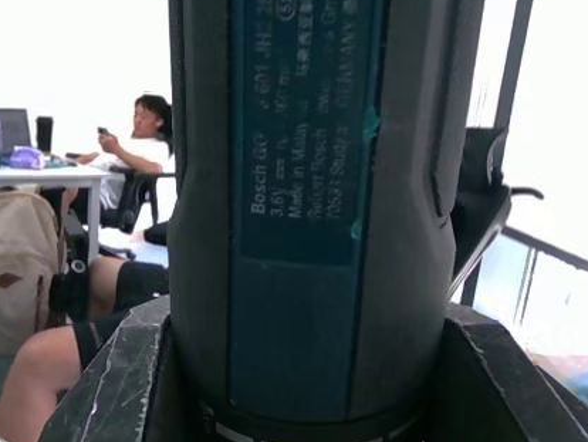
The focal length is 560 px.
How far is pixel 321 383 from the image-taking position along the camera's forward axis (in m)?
0.068

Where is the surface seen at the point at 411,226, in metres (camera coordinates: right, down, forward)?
(0.013, 0.001, 0.063)

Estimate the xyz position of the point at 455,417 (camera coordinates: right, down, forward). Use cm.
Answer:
(2.1, 2.6, 7.4)

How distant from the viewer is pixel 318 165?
61 mm

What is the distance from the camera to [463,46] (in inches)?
2.45

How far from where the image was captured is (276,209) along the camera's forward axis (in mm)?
62

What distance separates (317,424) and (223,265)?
0.079 feet

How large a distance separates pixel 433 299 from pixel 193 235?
30 millimetres

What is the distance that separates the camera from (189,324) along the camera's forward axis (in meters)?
0.071

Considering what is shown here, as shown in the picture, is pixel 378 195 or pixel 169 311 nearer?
pixel 378 195

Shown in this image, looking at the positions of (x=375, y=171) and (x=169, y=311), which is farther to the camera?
(x=169, y=311)

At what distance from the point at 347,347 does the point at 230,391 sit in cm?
1.7

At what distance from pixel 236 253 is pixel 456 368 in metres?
0.034

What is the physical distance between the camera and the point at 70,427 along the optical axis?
5.9 cm

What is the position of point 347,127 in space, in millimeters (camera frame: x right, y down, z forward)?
(6, -10, 60)

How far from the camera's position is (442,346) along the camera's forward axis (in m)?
0.080

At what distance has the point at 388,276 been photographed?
64 mm

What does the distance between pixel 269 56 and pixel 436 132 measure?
0.065 ft

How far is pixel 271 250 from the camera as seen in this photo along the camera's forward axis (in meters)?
0.063
